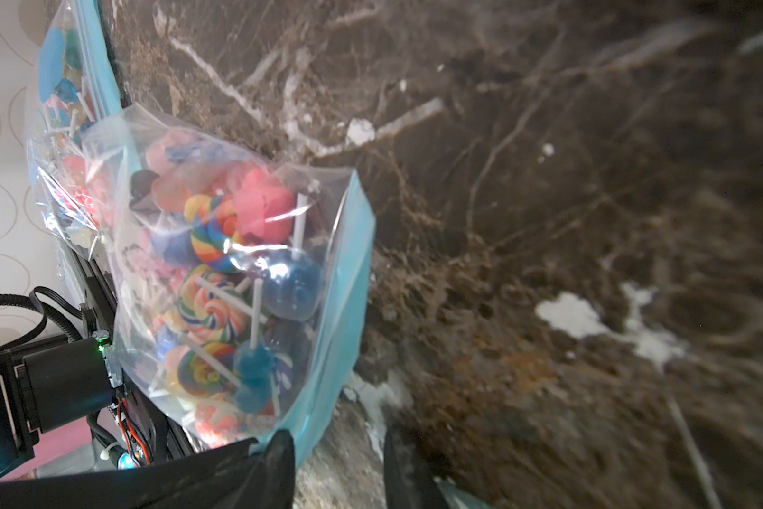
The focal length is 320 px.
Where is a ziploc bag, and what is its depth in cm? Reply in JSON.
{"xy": [240, 238], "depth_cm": 11.1}
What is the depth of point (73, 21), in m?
0.219
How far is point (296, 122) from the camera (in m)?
0.103
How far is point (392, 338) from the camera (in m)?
0.091
